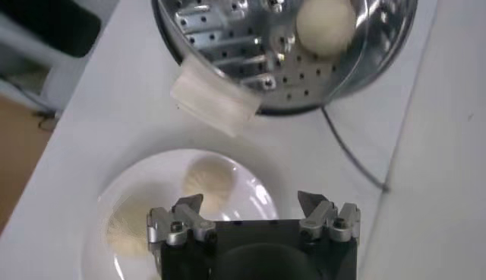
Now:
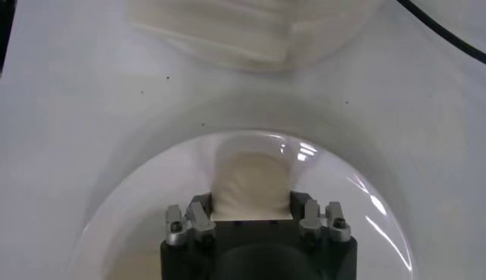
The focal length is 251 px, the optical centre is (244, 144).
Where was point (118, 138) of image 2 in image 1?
[139, 135]
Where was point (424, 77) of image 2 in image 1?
[322, 149]
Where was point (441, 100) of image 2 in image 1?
[327, 165]
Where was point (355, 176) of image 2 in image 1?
[265, 193]
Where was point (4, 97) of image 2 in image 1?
[78, 91]
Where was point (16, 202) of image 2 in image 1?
[69, 155]
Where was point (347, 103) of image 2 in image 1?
[275, 152]
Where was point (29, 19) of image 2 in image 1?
[105, 49]
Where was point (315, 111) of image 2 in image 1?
[256, 151]
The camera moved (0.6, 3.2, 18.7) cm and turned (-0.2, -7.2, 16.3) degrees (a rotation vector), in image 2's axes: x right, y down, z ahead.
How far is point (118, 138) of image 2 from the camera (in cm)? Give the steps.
Match in image 1: (139, 135)
Lens distortion: small
Corrected for the turn = (139, 135) rotated by (0.2, 7.2, -16.3) degrees = (175, 159)
Disparity in x = 175 - 118 = 57 px
Pixels from centre = 175 - 244 = -69 px
Depth = (focal length * move right - pixels from centre * move ahead) / disparity = (251 * 0.6 - (-69) * 18.7) / 57 = (150.6 - (-1290.3)) / 57 = 1440.9 / 57 = 25.3 cm
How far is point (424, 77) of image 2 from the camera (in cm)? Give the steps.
Match in image 1: (322, 149)
Lens distortion: small
Corrected for the turn = (322, 149) rotated by (0.2, 7.2, -16.3) degrees = (356, 121)
Disparity in x = 356 - 424 = -68 px
Pixels from centre = 356 - 244 = 112 px
Depth = (focal length * move right - pixels from centre * move ahead) / disparity = (251 * 0.6 - 112 * 18.7) / (-68) = (150.6 - 2094.4) / (-68) = -1943.8 / (-68) = 28.6 cm
